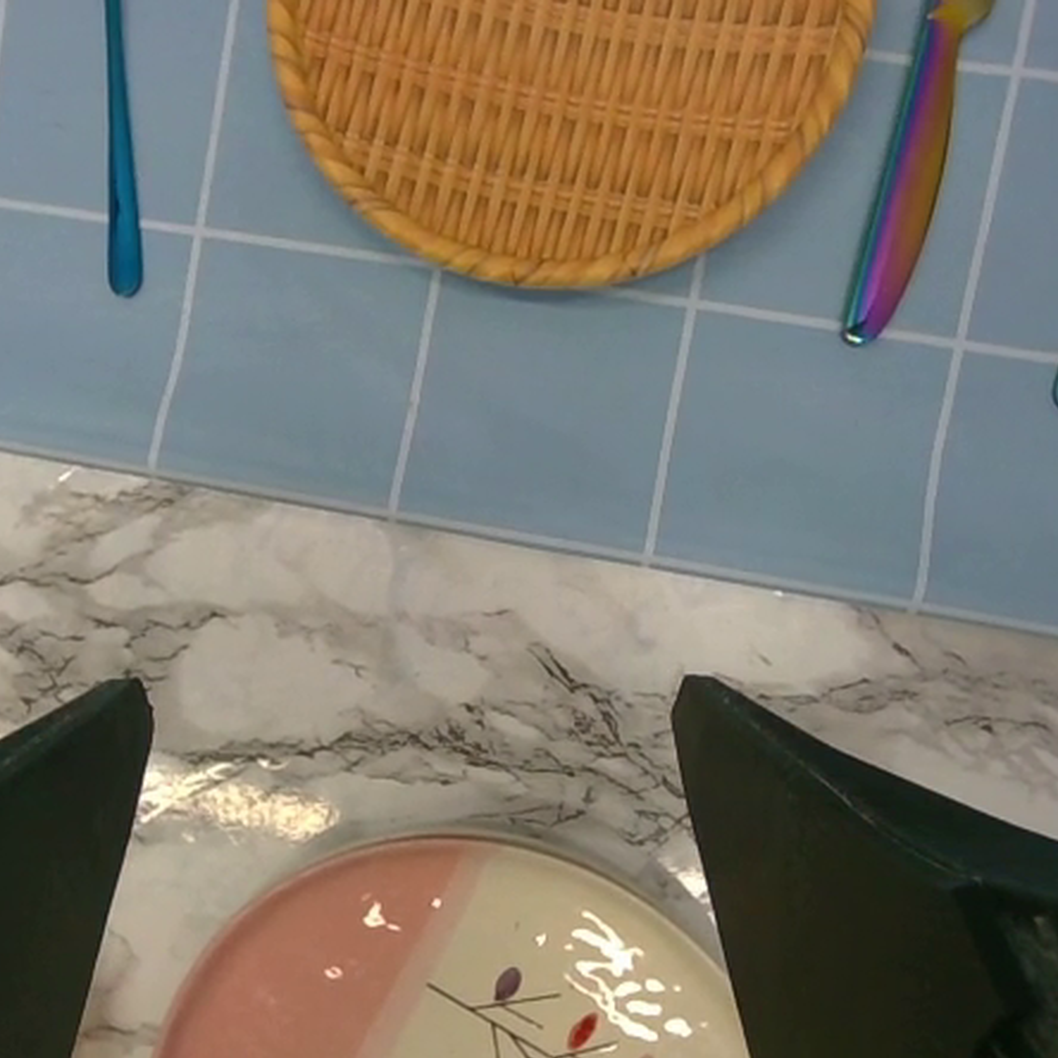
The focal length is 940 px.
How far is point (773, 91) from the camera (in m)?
0.273
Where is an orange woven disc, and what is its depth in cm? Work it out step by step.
Location: (530, 141)
Opposite edges: (306, 144), (816, 144)
Span in the image = 816 − 306 = 510 px
Real span ≈ 15.0 cm
Depth = focal length × real span / span in the image = 940 × 15.0 / 510 = 27.6 cm
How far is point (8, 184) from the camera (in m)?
0.319
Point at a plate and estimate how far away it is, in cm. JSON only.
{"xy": [434, 987], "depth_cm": 29.8}
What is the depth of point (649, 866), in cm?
30.7
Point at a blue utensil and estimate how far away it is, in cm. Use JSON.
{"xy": [122, 165], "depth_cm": 31.2}
